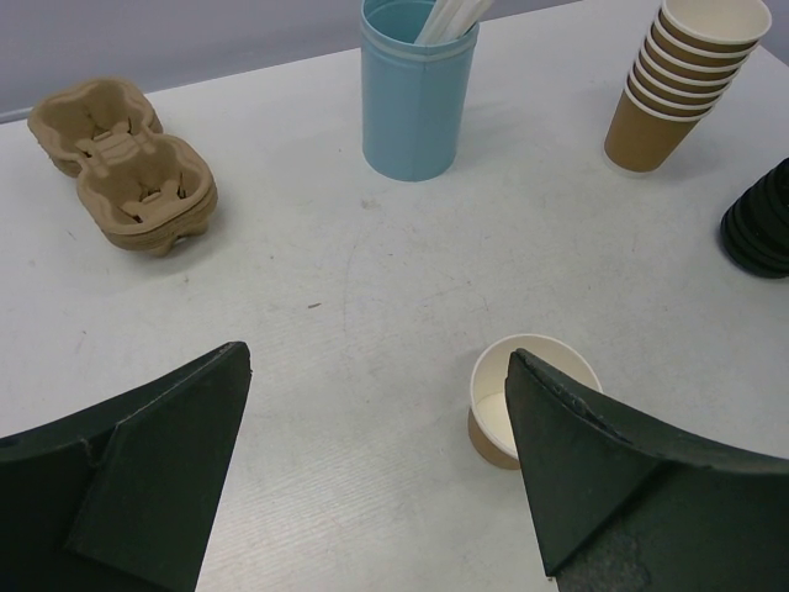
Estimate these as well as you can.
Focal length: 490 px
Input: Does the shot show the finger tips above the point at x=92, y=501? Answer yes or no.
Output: Yes.
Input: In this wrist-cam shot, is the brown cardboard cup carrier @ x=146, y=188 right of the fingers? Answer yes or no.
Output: no
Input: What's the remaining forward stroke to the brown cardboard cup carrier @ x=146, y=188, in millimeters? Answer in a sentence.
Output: I'd say 278 mm.
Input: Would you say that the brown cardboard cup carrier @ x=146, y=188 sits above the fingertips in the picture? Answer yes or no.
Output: Yes.
